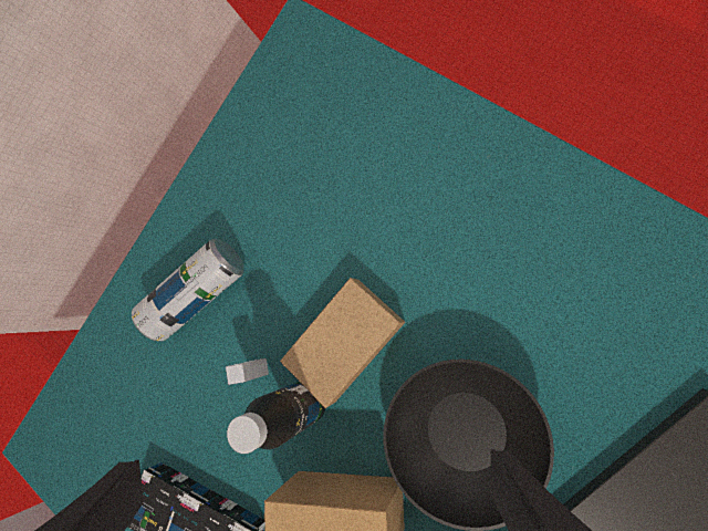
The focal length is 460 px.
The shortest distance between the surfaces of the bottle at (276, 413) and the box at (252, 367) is 30 mm.
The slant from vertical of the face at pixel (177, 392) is 90 degrees.
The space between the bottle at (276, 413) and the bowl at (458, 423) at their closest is 75 mm.
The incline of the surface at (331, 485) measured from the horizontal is 90 degrees.
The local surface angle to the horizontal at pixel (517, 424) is 42 degrees.
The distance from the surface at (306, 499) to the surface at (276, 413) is 95 mm.
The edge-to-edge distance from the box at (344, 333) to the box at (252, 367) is 32 mm.
